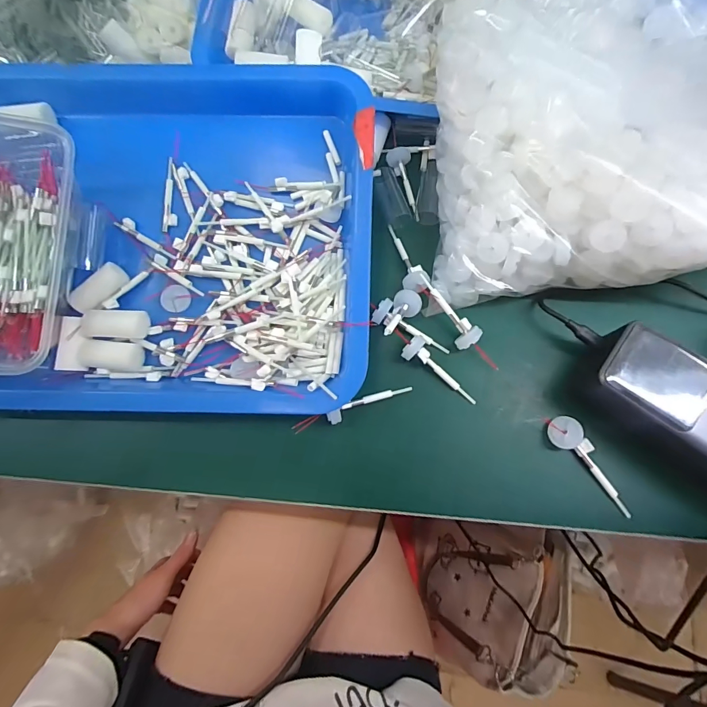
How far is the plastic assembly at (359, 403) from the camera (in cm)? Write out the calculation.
Edge pixels: (294, 432), (410, 386)
True size ≈ 8.9 cm
Apparent size = sqrt((410 - 294)^2 + (432 - 386)^2) = 125 px
Focal length ≈ 400 px
Distance from the camera = focal length * true size / apparent size = 400 * 8.9 / 125 = 28.5 cm
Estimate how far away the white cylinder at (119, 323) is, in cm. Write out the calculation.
Edge pixels: (80, 323), (150, 326)
True size ≈ 5.2 cm
Apparent size = sqrt((150 - 80)^2 + (326 - 323)^2) = 70 px
Distance from the camera = focal length * true size / apparent size = 400 * 5.2 / 70 = 29.7 cm
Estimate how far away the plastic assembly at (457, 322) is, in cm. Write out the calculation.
Edge pixels: (421, 272), (497, 370)
True size ≈ 9.2 cm
Apparent size = sqrt((497 - 421)^2 + (370 - 272)^2) = 124 px
Distance from the camera = focal length * true size / apparent size = 400 * 9.2 / 124 = 29.7 cm
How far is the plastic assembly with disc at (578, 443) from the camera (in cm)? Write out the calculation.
Edge pixels: (545, 429), (631, 514)
True size ≈ 8.1 cm
Apparent size = sqrt((631 - 545)^2 + (514 - 429)^2) = 121 px
Distance from the camera = focal length * true size / apparent size = 400 * 8.1 / 121 = 26.8 cm
